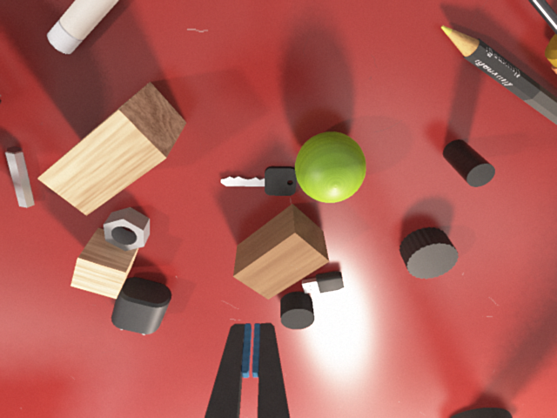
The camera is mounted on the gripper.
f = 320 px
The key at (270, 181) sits 20.7 cm from the camera.
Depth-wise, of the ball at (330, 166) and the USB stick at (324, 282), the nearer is the ball.
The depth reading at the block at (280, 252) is 20.7 cm.
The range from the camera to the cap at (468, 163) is 17.6 cm.
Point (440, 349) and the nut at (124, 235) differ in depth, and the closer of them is the nut at (124, 235).
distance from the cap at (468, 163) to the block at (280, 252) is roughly 12.0 cm
